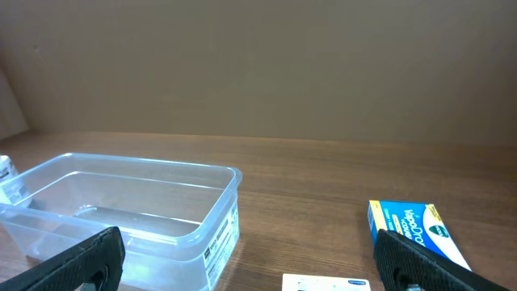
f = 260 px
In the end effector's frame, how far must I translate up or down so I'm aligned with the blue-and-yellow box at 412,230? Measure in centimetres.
Down 14.4 cm.
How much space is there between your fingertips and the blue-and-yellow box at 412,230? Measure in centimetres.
28.1 cm.
